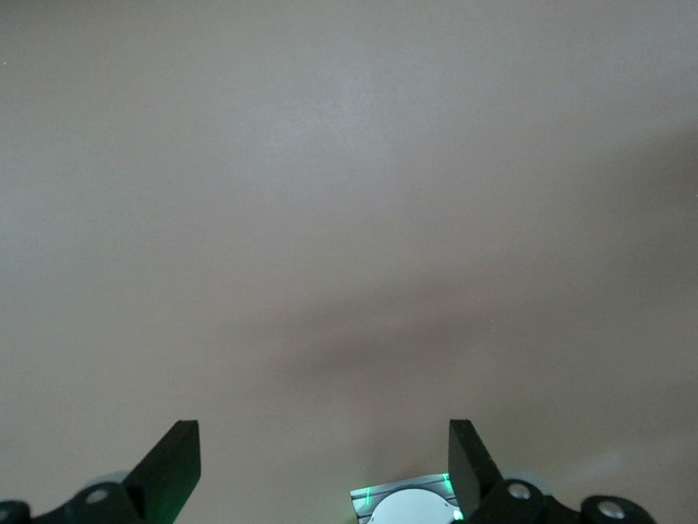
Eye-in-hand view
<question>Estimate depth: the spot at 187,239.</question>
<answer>approx. 0.625 metres</answer>
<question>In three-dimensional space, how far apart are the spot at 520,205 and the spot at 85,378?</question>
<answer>approx. 0.725 metres</answer>
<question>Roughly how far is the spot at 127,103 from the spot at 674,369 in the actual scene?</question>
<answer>approx. 0.910 metres</answer>
